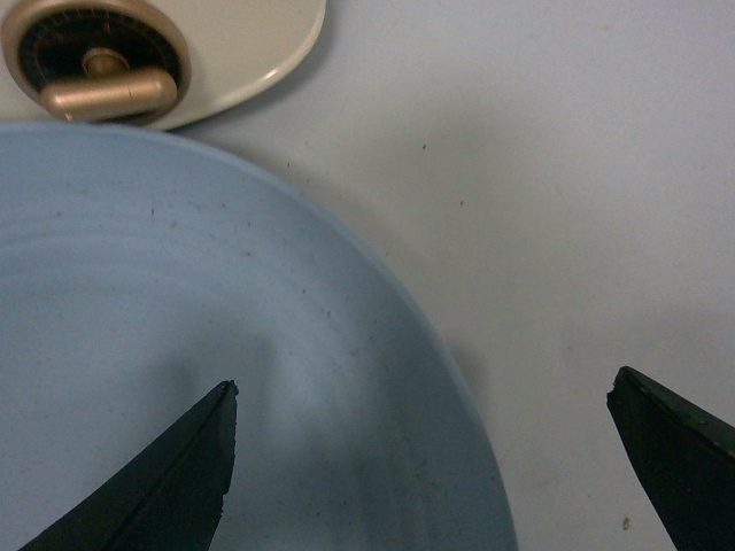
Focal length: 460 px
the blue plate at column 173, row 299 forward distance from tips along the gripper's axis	3.1 cm
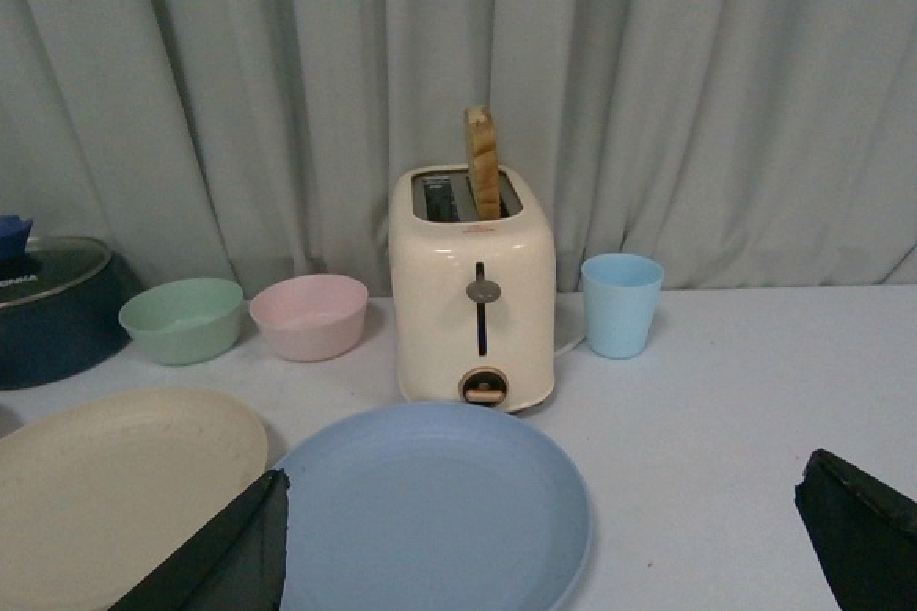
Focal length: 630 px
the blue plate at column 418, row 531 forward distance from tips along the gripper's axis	22.3 cm
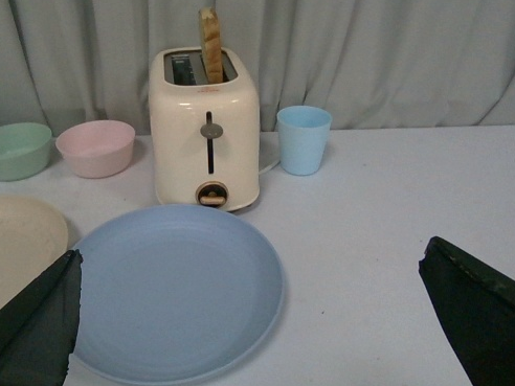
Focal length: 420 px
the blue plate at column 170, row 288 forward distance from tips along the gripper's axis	22.7 cm
